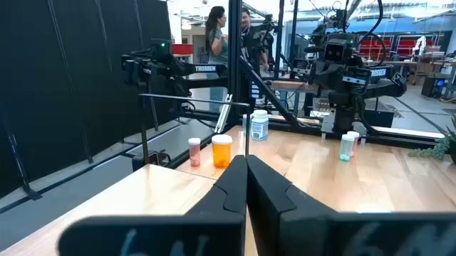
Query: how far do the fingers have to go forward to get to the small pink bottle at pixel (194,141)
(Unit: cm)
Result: 38.4cm
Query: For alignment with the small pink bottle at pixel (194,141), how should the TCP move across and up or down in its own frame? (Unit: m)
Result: left: 0.089m, down: 0.158m
